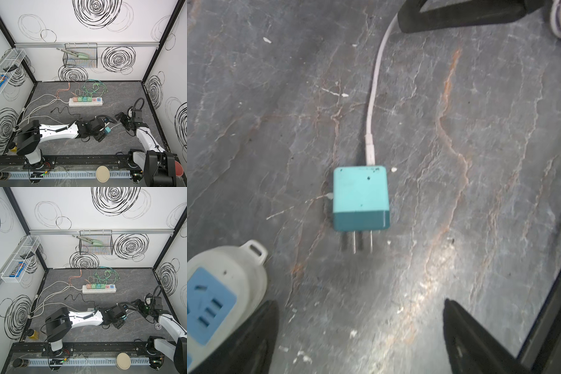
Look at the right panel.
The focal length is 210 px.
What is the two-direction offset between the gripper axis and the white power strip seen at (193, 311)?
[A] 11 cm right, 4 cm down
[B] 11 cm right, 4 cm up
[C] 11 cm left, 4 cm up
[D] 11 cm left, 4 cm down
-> D
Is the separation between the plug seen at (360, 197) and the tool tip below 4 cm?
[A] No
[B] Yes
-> A
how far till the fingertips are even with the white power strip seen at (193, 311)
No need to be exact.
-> 3 cm
